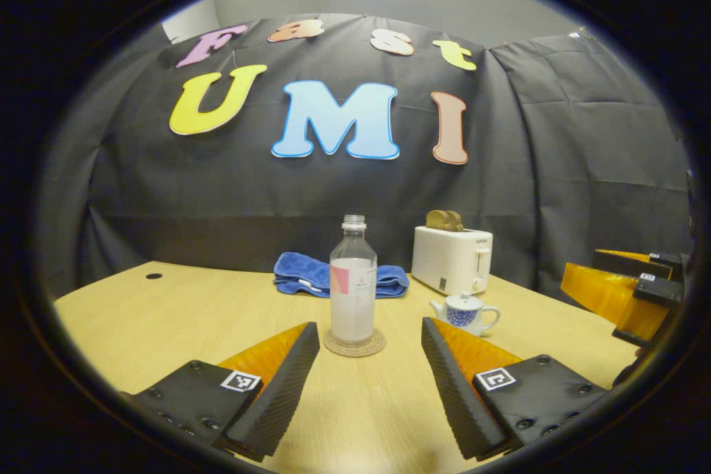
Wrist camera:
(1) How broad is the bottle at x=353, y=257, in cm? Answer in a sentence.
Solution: Measured across, the bottle at x=353, y=257 comes to 5.7 cm.
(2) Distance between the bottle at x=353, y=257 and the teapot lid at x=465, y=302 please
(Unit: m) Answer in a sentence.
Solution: As the crow flies, the bottle at x=353, y=257 to the teapot lid at x=465, y=302 is 0.189 m.
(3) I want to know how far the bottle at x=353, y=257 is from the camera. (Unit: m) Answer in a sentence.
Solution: The z-distance from the camera to the bottle at x=353, y=257 is 0.266 m.
